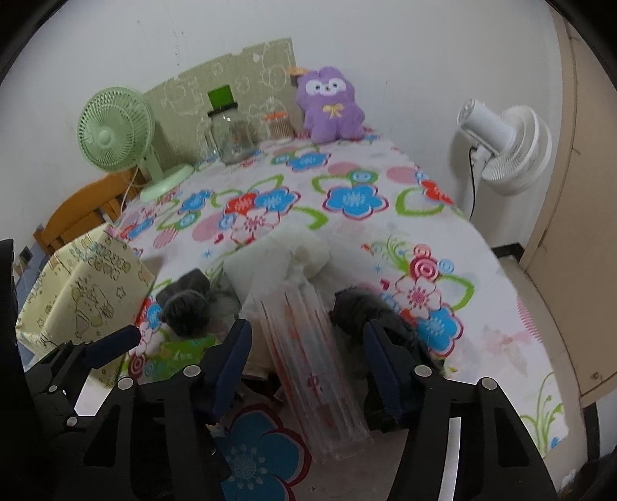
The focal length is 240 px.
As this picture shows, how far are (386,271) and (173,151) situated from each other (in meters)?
0.69

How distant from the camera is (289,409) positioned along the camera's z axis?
0.444ft

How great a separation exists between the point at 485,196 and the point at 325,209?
840mm

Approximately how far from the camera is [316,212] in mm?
282

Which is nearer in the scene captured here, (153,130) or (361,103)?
(153,130)

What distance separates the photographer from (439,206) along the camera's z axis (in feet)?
0.81

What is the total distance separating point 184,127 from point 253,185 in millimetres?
396

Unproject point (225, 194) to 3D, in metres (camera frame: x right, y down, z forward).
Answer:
(-0.139, -0.119, 0.378)

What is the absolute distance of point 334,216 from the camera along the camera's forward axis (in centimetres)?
26.9

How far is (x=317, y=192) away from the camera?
0.31 meters

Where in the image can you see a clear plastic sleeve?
(316, 370)

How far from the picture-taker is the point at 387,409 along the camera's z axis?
0.07 m

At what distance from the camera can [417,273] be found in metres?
0.19

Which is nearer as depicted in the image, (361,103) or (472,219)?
(361,103)

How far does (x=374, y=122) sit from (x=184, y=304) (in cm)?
64.1

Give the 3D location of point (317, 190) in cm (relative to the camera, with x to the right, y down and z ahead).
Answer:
(1.6, -10.2, 31.9)

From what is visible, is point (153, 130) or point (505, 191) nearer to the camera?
point (153, 130)

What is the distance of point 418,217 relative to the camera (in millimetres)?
239
